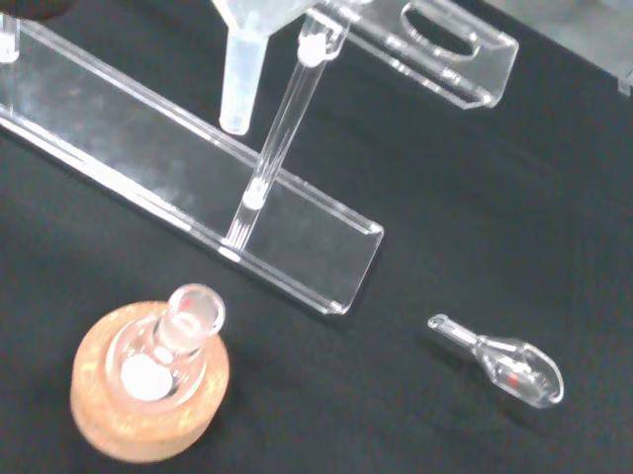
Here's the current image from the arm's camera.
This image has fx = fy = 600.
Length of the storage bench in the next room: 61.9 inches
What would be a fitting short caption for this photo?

Glass flasks and a clear funnel stand on a black surface

What's the range from the camera to the point near <504, 360>?

44.0 centimeters

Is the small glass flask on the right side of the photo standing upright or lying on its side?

Lying on its side

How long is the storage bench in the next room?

61.9 inches

Which is the more distant of pixel <521, 432> and pixel <590, 205>?

Pixel <590, 205>

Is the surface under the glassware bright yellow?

No, it's black

